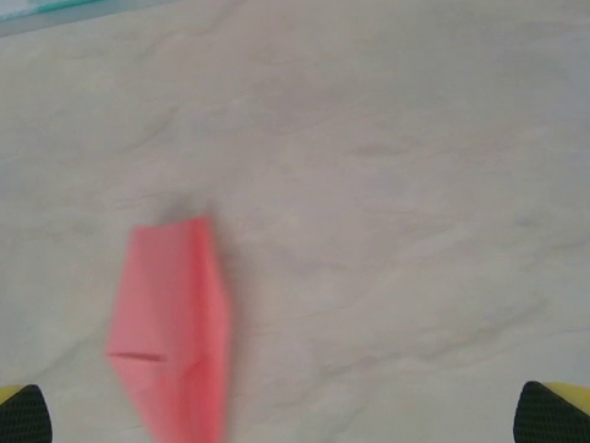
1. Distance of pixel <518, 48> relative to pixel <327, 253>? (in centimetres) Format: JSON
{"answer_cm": 21.8}
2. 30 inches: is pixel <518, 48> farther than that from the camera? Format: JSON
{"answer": false}
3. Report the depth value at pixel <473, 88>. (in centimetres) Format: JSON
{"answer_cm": 37.2}
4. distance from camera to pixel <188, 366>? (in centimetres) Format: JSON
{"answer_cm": 32.9}
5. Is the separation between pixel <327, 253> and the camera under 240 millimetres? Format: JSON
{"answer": false}
